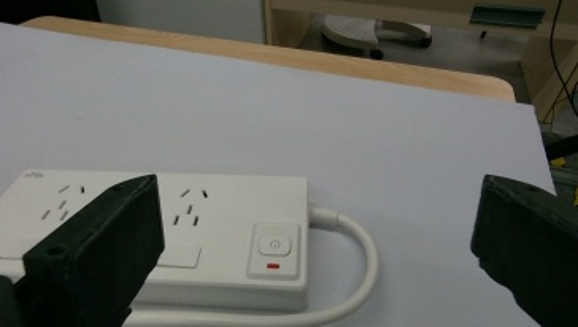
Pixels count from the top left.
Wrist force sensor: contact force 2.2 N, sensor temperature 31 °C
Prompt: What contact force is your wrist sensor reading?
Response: 2.2 N

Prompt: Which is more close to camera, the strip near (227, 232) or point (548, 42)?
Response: the strip near (227, 232)

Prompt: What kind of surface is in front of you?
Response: A pale, flat tabletop

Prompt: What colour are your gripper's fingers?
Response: My gripper's fingers are black.

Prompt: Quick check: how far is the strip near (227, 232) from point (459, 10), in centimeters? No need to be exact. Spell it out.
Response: one hundred thirty-four centimetres

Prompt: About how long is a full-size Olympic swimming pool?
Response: 50 metres

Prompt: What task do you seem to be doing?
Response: Possibly handling or switching a power strip

